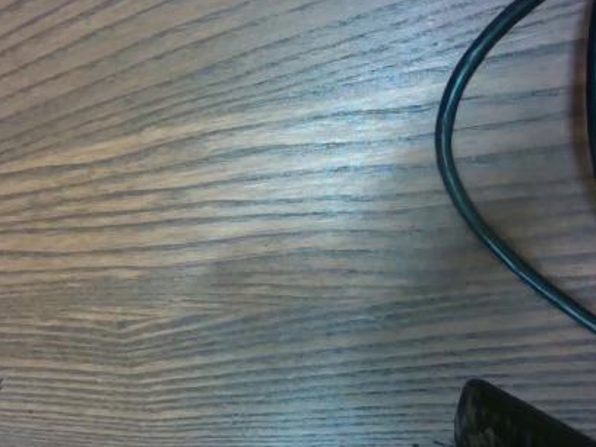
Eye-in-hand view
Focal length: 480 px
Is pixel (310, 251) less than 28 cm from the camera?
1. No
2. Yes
2
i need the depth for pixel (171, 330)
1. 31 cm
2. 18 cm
2
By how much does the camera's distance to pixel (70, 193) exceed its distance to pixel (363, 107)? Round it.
3 cm
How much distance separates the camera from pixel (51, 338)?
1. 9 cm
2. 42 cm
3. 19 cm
3
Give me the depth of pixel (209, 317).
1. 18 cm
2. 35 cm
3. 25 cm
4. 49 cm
1
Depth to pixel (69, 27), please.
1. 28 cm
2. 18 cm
2
